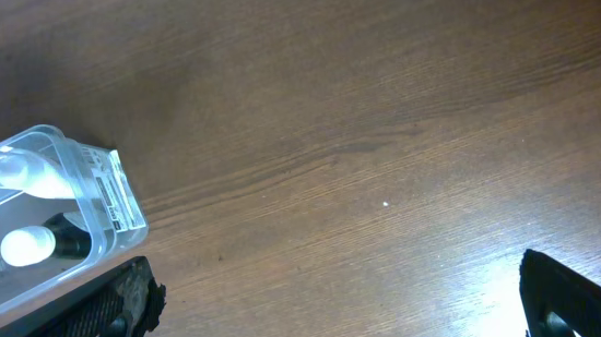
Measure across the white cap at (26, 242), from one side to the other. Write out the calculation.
Real size ~ 3.0 cm
Edge pixels: (23, 228), (32, 263)
Size in pixels = sqrt((32 - 23)**2 + (263 - 228)**2) = 36 px
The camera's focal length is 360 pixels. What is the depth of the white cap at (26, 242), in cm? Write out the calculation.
Distance = focal length * real size / size in pixels = 360 * 3.0 / 36 = 30.0 cm
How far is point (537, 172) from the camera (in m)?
0.380
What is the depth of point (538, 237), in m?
0.373
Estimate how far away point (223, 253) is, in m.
0.387
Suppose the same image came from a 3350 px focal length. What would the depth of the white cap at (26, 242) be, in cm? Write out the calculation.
Distance = focal length * real size / size in pixels = 3350 * 3.0 / 36 = 279.2 cm
